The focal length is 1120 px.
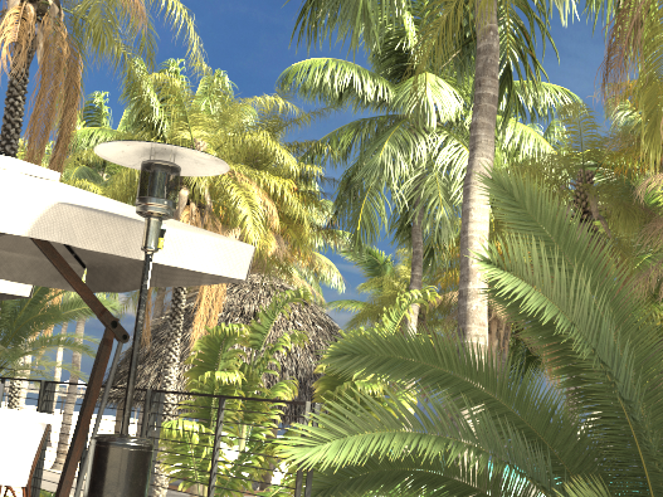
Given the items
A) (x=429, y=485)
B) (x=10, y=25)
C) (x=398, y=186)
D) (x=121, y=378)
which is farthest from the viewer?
(x=398, y=186)

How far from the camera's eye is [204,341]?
49.4ft

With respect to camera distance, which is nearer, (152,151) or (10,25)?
(152,151)

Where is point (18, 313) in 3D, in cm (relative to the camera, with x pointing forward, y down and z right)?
(2120, 125, -598)

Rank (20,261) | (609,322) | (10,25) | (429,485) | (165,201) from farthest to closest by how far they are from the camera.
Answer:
(10,25) → (20,261) → (429,485) → (609,322) → (165,201)

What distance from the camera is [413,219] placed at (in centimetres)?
3170

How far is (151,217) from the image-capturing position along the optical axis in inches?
222

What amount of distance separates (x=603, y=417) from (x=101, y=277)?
3.69 m

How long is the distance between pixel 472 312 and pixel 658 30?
4047 mm

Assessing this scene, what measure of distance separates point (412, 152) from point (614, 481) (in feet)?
75.3

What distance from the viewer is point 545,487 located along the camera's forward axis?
614cm

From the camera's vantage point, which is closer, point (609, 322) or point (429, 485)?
point (609, 322)

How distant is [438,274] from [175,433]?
86.3 ft

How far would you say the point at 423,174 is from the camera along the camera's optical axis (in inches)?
1219

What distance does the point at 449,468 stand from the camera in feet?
24.1

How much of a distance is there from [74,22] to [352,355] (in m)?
16.2

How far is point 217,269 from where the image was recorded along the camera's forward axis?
21.0ft

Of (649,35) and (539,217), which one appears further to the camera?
(649,35)

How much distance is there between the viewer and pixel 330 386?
13732mm

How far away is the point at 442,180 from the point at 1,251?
74.2 feet

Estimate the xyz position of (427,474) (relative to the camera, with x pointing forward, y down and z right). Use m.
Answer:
(7.40, 1.49, 0.63)

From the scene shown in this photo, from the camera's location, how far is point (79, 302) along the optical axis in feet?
72.0

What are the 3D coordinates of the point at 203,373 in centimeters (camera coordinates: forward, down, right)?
(1524, 170, -175)
